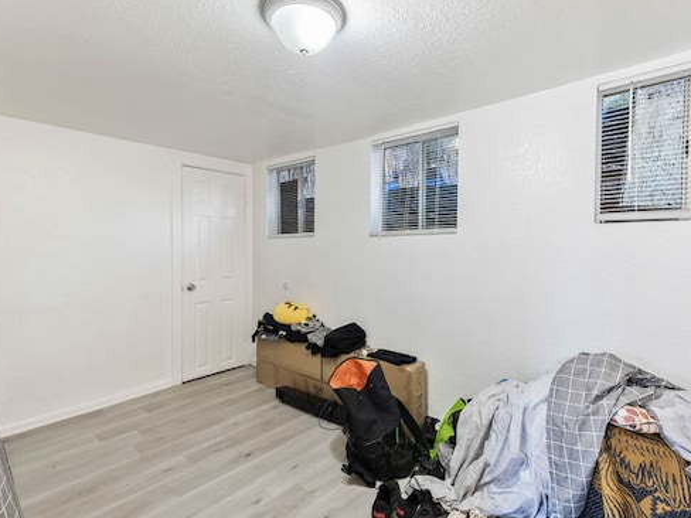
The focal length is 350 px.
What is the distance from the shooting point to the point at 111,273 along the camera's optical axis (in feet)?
10.2

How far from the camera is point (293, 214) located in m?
3.72

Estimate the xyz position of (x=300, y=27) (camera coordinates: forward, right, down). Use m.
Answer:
(1.33, -0.16, -0.88)

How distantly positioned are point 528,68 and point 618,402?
163 centimetres

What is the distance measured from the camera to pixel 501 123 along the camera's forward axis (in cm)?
217

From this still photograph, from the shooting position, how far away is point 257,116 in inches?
99.3

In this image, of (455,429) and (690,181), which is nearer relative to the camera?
(690,181)

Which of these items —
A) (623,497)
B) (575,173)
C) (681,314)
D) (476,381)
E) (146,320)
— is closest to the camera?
(623,497)

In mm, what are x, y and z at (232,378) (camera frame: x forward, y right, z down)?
(3657, -1123, 1205)

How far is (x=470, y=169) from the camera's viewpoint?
7.63 feet

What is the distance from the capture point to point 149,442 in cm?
249

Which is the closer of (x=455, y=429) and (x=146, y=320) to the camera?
(x=455, y=429)

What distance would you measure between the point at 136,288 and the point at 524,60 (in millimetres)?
3378

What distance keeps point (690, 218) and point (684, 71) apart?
711 millimetres

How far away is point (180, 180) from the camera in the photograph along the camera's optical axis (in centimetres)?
345

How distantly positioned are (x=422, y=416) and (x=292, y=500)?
1.05 meters

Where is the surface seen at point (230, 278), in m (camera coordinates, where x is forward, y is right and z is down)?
(3.88, -1.23, 0.20)

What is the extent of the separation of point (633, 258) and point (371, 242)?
1.73 meters

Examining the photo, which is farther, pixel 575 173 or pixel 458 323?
pixel 458 323

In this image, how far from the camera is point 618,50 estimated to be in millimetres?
1570

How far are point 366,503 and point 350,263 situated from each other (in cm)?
173

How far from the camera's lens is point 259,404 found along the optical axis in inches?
120

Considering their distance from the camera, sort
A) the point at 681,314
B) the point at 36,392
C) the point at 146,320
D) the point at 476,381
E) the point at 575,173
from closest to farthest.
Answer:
the point at 681,314, the point at 575,173, the point at 476,381, the point at 36,392, the point at 146,320
